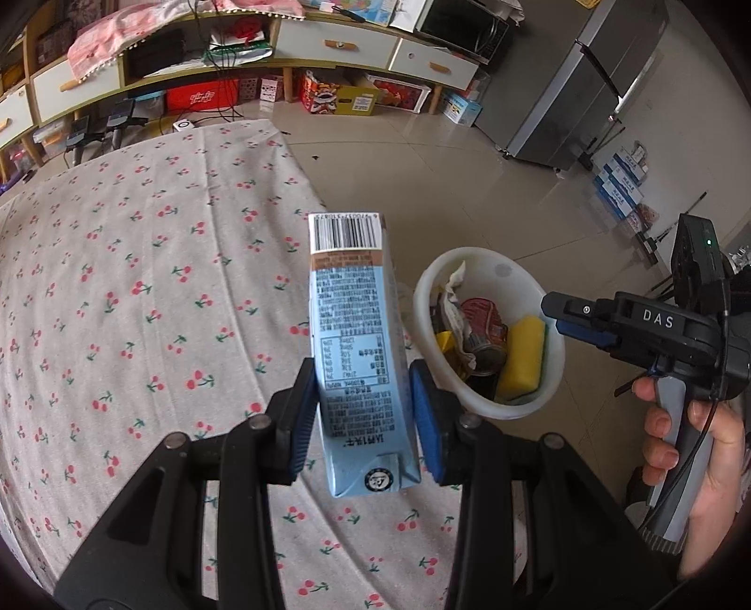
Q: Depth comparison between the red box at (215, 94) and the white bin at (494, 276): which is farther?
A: red box
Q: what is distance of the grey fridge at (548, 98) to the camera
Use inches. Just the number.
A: 35.6
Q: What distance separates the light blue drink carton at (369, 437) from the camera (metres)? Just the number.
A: 0.097
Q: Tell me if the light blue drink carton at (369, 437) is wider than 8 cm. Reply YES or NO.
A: NO
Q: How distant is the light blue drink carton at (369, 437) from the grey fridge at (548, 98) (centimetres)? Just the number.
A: 153.4
